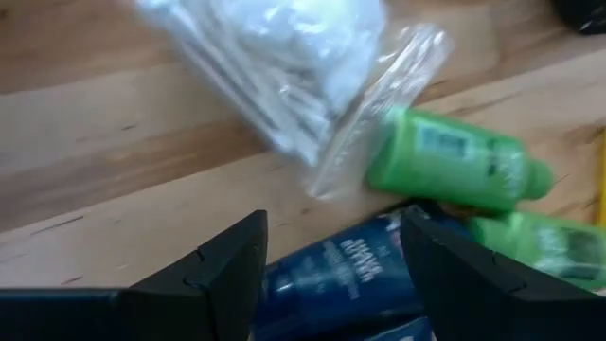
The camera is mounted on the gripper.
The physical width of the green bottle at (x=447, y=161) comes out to 0.036 metres.
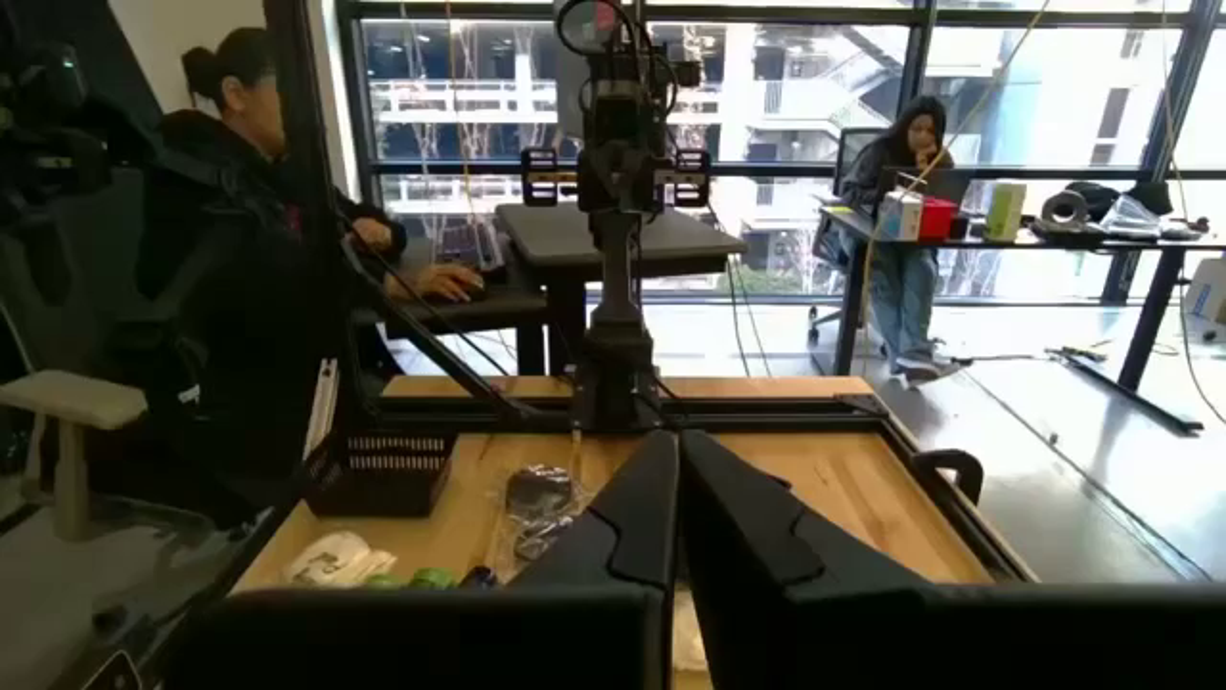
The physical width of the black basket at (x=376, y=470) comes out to 0.155 metres.
